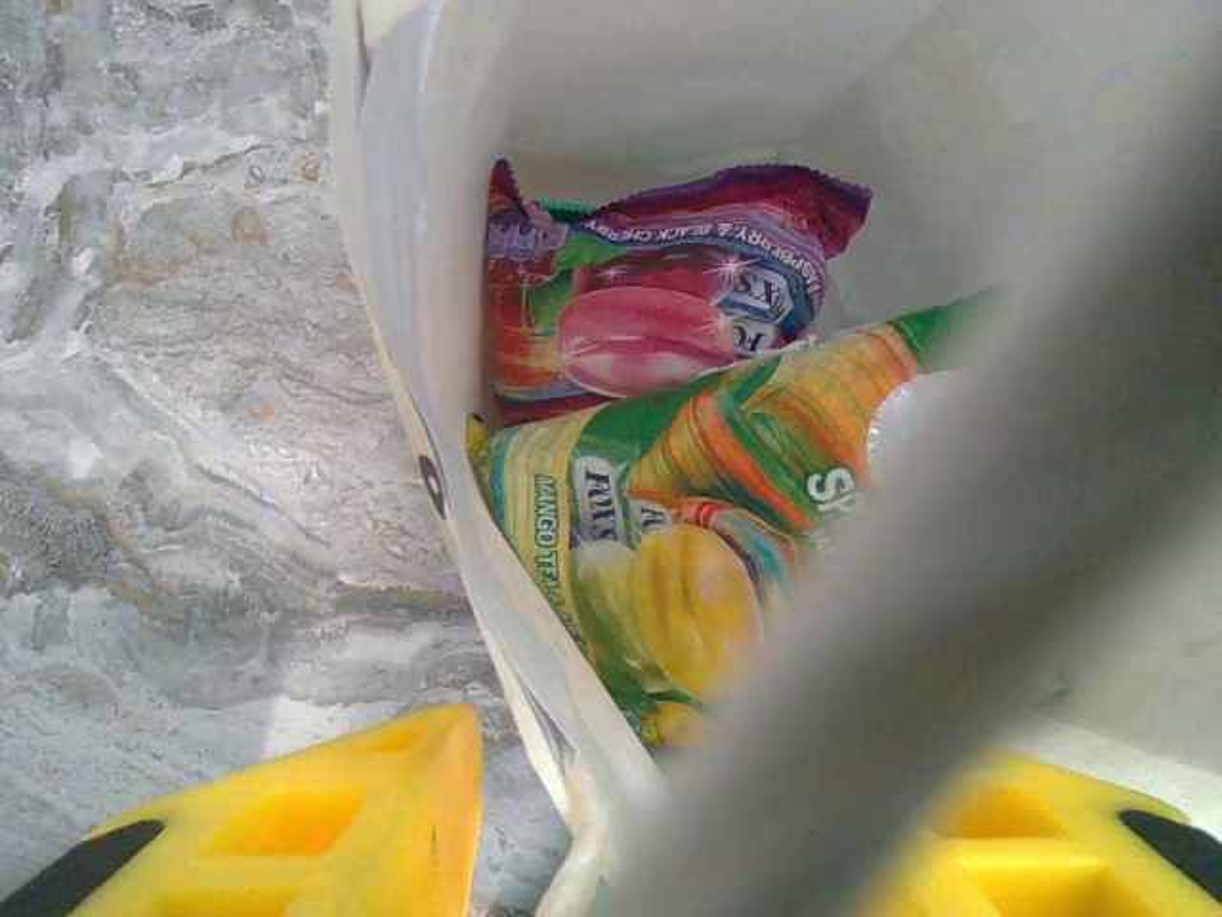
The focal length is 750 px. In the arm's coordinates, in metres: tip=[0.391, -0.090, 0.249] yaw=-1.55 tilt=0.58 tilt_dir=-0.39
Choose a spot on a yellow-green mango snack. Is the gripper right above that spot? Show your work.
Yellow-green mango snack: at (648, 554)
Spot straight below the gripper: (494, 584)
Offset right in the image ~ 0.029 m
Offset up in the image ~ 0.018 m
Image right, in the arm's axes = (cos(yaw), sin(yaw)) = (cos(-1.55), sin(-1.55)) = (0.021, -1.000)
Image up, in the arm's axes = (-sin(yaw), cos(yaw)) = (1.000, 0.021)
Move = offset right * image right + offset up * image up = 0.029 * (0.021, -1.000) + 0.018 * (1.000, 0.021) = (0.019, -0.029) m
New position = tip + move = (0.391, -0.090) + (0.019, -0.029) = (0.410, -0.119) m
Distance to move = sqrt(0.019**2 + (-0.029)**2) = 0.035 m
Lined up (within 0.02 m)? 0.035 >= 0.02, so no
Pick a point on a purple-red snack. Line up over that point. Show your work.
Purple-red snack: at (657, 287)
Spot straight below the gripper: (494, 584)
Offset right in the image ~ 0.035 m
Offset up in the image ~ 0.091 m
Image right, in the arm's axes = (cos(yaw), sin(yaw)) = (cos(-1.55), sin(-1.55)) = (0.021, -1.000)
Image up, in the arm's axes = (-sin(yaw), cos(yaw)) = (1.000, 0.021)
Move = offset right * image right + offset up * image up = 0.035 * (0.021, -1.000) + 0.091 * (1.000, 0.021) = (0.092, -0.033) m
New position = tip + move = (0.391, -0.090) + (0.092, -0.033) = (0.483, -0.123) m
Distance to move = sqrt(0.092**2 + (-0.033)**2) = 0.098 m
Already lined up (within 0.02 m)? 0.098 >= 0.02, so no
